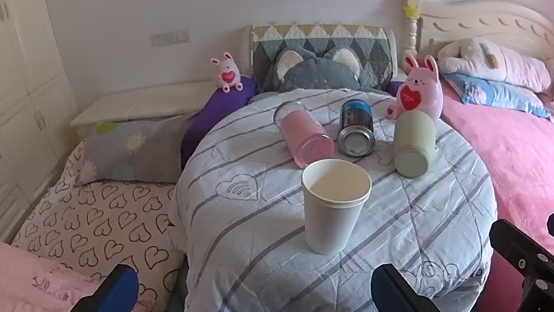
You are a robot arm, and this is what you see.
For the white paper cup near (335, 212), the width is 61 mm.
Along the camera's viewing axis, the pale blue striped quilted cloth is 334 mm out.
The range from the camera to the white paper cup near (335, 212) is 262 mm.
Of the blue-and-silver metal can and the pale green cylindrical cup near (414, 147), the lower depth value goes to the pale green cylindrical cup.
